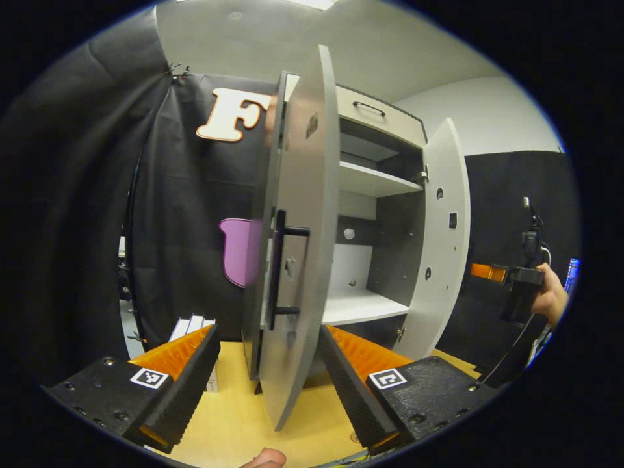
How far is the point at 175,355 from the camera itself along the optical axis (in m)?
0.079

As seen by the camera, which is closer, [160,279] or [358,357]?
[358,357]

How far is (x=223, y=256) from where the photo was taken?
2.262 ft

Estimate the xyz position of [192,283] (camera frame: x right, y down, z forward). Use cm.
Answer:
(-43.1, 20.8, 65.3)

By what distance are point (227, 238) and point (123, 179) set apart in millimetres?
438

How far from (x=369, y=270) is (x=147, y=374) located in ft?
2.810

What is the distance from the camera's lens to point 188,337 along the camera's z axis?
0.102 metres

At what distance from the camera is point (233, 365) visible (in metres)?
0.550

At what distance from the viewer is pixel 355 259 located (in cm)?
80.9

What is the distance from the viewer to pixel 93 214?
1.064 ft

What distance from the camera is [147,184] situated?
1.682 ft

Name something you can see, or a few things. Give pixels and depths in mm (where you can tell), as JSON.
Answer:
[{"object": "grey cabinet", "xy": [376, 188], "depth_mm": 699}, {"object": "black bar handle", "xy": [277, 270]}, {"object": "yellow table", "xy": [240, 422]}]

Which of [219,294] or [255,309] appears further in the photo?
[219,294]

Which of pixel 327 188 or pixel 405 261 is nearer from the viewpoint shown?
pixel 327 188

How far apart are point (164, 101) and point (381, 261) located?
1115 millimetres

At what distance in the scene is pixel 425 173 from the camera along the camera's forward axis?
1.898ft

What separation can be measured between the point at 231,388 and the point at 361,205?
2.828 ft

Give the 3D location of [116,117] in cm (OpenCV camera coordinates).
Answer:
(-51.2, -38.9, 28.8)
